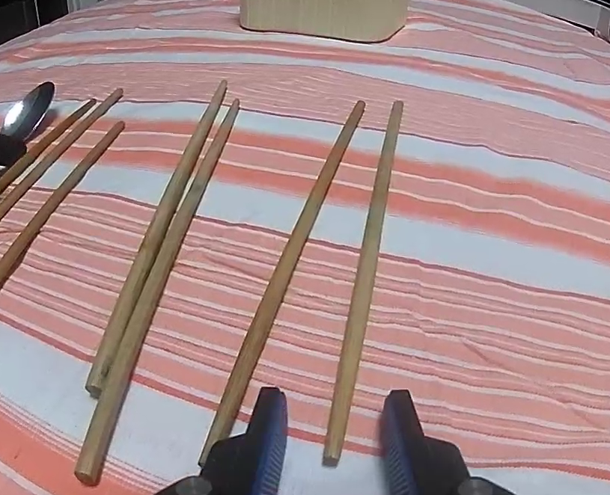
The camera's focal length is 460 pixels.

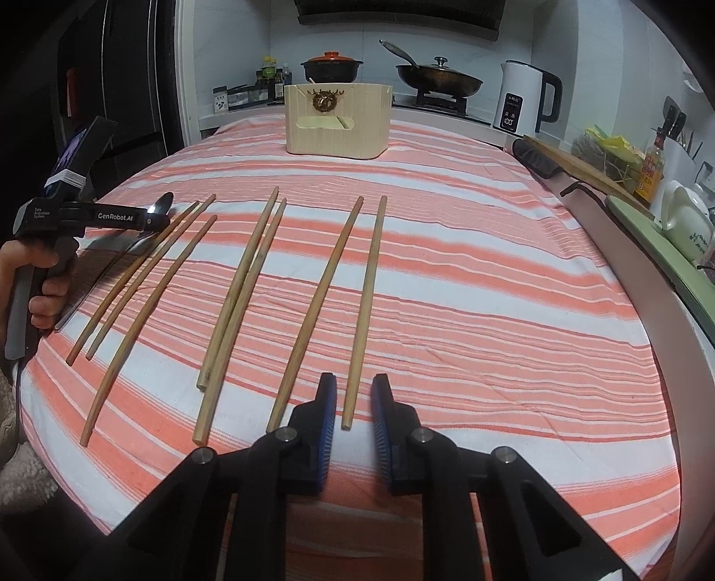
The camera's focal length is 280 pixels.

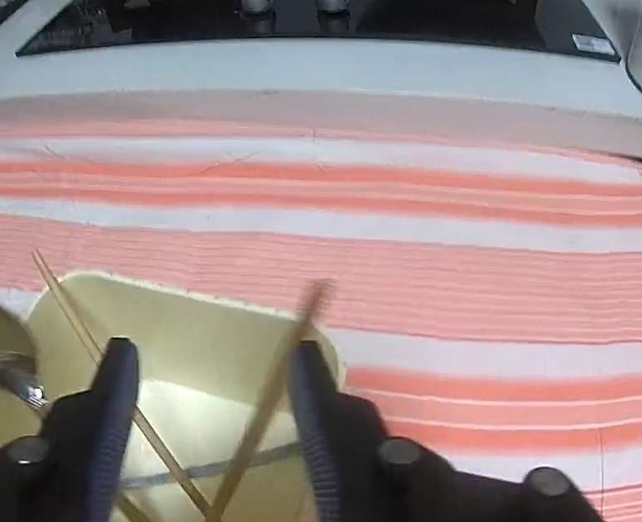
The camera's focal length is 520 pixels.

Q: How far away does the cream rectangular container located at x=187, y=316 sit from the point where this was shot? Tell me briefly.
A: 0.250 m, roughly.
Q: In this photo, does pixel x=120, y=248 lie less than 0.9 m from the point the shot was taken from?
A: Yes.
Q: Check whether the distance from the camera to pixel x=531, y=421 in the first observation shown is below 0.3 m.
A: Yes.
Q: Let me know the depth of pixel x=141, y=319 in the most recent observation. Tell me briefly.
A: Pixel x=141, y=319 in the most recent observation sits about 0.261 m away.
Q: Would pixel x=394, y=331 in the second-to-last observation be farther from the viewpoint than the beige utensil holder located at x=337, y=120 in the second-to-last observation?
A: No.
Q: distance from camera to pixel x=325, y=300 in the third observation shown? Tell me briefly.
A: I'd estimate 0.380 m.
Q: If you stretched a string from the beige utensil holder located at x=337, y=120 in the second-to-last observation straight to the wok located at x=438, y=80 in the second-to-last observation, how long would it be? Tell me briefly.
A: About 0.637 m apart.
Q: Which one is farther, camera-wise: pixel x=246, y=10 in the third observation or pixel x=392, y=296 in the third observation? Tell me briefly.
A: My answer is pixel x=246, y=10 in the third observation.
